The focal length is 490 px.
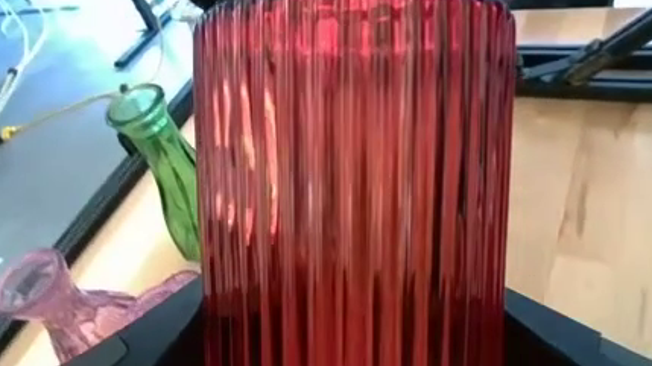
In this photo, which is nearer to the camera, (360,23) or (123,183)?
(360,23)

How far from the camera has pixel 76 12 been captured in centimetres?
378.3

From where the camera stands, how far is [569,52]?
1.952 feet

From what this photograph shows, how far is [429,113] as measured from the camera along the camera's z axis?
0.068 m

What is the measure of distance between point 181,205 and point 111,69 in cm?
300.7

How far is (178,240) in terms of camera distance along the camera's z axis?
330mm

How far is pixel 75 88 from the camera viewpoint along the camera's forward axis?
9.616 ft

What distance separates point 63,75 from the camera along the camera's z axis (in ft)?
10.212

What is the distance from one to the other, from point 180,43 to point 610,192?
112.75 inches

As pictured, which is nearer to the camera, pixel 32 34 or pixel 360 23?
pixel 360 23

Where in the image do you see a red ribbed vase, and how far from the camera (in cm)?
(357,202), 6.7 cm

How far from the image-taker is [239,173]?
7.2 cm

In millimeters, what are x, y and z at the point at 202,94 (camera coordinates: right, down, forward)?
(-20, -14, 78)

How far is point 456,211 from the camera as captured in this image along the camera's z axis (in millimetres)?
71

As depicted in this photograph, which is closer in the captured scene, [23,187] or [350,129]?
[350,129]

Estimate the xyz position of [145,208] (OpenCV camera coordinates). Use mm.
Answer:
(-240, 34, 635)

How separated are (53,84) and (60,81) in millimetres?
47

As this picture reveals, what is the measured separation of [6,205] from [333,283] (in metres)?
2.723
